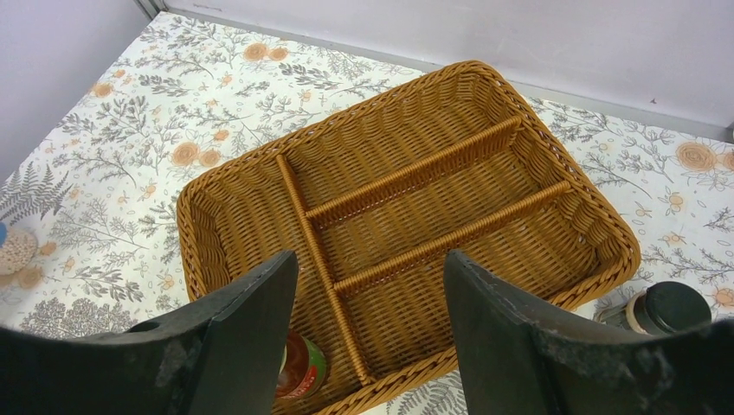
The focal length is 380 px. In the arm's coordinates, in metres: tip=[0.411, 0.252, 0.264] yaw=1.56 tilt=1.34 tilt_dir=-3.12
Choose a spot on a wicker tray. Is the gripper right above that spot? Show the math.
Wicker tray: pixel (434, 170)
Spot straight below the gripper: (405, 342)
Gap right in the image ≈ 0.042 m
Gap up in the image ≈ 0.178 m
Image right, in the arm's axes = (cos(yaw), sin(yaw)) = (cos(1.56), sin(1.56)) = (0.011, 1.000)
Image up, in the arm's axes = (-sin(yaw), cos(yaw)) = (-1.000, 0.011)
Move = gap right × image right + gap up × image up = 0.042 × (0.011, 1.000) + 0.178 × (-1.000, 0.011) = (-0.178, 0.044) m
Target = tip + move = (0.411, 0.252) + (-0.178, 0.044) = (0.233, 0.296) m
Length of the move = √((-0.178)² + 0.044²) = 0.183 m
Lined up (within 0.02 m)? 0.183 ≥ 0.02, so no
